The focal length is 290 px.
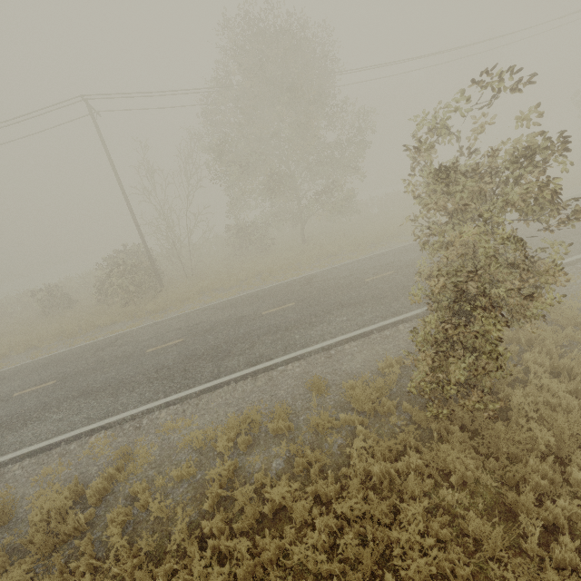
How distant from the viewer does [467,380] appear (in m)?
5.68

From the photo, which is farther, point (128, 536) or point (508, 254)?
point (508, 254)

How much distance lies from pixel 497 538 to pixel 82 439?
980cm

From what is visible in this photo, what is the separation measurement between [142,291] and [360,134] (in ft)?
57.9

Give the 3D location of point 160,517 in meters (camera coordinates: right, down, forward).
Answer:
(-2.59, 4.51, 5.77)

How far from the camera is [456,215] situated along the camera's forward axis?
22.4ft

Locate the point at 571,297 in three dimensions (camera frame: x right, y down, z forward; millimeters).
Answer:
(8871, 215, 9172)

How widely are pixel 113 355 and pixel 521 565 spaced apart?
44.8ft

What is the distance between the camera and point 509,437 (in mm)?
5355

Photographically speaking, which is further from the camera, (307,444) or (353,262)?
(353,262)

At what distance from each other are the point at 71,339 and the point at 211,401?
1264cm

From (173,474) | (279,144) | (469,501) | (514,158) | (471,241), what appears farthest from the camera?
(279,144)

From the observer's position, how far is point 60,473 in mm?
7355

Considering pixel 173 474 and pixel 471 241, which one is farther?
pixel 471 241

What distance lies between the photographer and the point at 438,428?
603 cm

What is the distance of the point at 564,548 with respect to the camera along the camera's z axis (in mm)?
3865

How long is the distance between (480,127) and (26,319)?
2993cm

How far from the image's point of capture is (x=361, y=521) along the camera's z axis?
489 cm

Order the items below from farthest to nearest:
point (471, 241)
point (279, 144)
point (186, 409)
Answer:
point (279, 144) > point (186, 409) > point (471, 241)

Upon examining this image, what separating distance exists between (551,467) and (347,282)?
957 cm

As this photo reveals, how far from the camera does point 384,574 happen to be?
4336mm
